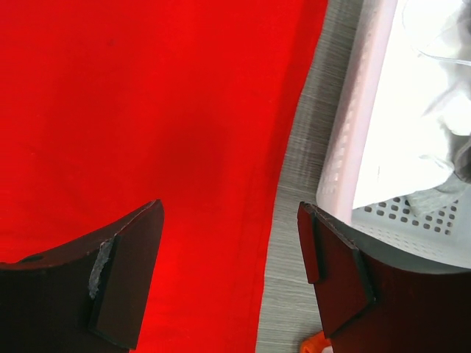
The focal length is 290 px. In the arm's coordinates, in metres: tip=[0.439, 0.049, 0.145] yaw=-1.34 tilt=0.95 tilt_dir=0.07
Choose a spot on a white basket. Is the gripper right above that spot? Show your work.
White basket: at (438, 235)
Where the gripper would land: (203, 203)
Error right in the picture ≈ 0.271 m
Error up in the picture ≈ -0.038 m
Picture right, in the arm's axes = (cos(yaw), sin(yaw)) = (cos(-1.34), sin(-1.34)) = (0.229, -0.973)
Picture up, in the arm's axes = (-sin(yaw), cos(yaw)) = (0.973, 0.229)
Move = error right × picture right + error up × picture up = 0.271 × (0.229, -0.973) + (-0.038) × (0.973, 0.229) = (0.025, -0.272) m
Goal = tip + move = (0.439, 0.049) + (0.025, -0.272) = (0.464, -0.223) m
Distance to move = √(0.025² + (-0.272)²) = 0.273 m
Lined up (within 0.02 m)? 0.273 ≥ 0.02, so no
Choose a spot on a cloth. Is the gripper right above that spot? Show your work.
Cloth: at (136, 102)
Where the gripper would land: (203, 203)
Error right in the picture ≈ -0.062 m
Error up in the picture ≈ 0.091 m
Picture right, in the arm's axes = (cos(yaw), sin(yaw)) = (cos(-1.34), sin(-1.34)) = (0.229, -0.973)
Picture up, in the arm's axes = (-sin(yaw), cos(yaw)) = (0.973, 0.229)
Move = error right × picture right + error up × picture up = -0.062 × (0.229, -0.973) + 0.091 × (0.973, 0.229) = (0.074, 0.081) m
Goal = tip + move = (0.439, 0.049) + (0.074, 0.081) = (0.513, 0.130) m
Distance to move = √(0.074² + 0.081²) = 0.110 m
Lined up (within 0.02 m)? 0.110 ≥ 0.02, so no
